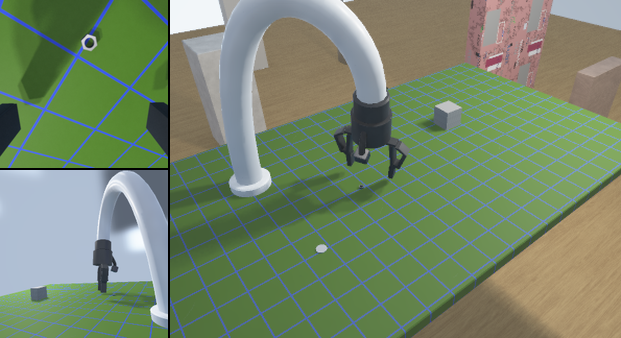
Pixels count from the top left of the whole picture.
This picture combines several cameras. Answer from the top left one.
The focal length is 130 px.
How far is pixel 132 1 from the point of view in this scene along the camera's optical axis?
0.269 ft

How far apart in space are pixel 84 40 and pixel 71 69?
0.02m

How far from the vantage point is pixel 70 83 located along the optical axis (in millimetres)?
103

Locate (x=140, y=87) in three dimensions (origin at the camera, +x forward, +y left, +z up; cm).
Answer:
(11.3, -5.0, -0.3)

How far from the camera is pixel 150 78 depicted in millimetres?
110

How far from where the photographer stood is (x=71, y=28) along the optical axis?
0.09m

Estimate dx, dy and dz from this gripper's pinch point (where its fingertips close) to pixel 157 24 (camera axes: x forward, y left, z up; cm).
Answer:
(-0.2, -5.2, 6.5)

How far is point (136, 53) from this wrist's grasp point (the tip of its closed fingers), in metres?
0.06

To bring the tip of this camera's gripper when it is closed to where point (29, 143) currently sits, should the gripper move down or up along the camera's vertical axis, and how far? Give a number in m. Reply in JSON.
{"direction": "down", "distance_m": 0.035}

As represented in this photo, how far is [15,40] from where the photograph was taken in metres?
0.09

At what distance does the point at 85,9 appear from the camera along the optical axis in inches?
3.20

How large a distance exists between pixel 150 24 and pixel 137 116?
83mm

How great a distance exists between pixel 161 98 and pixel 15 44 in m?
0.13

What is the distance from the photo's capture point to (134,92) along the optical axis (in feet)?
0.38

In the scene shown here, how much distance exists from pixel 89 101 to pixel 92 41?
0.05 meters

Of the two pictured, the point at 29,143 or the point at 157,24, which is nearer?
the point at 157,24

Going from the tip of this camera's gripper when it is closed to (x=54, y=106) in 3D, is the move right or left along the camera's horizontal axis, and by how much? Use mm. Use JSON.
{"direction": "left", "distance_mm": 25}

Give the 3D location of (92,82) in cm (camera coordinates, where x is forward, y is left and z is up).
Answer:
(10.5, -0.7, 0.1)

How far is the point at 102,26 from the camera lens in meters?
0.09

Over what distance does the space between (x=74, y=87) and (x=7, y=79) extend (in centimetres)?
4.9

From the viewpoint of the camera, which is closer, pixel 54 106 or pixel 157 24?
pixel 157 24

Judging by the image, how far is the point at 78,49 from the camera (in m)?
0.09

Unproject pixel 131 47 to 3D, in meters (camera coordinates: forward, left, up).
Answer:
(0.095, -0.036, 0.028)

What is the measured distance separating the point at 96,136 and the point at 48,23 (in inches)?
4.37
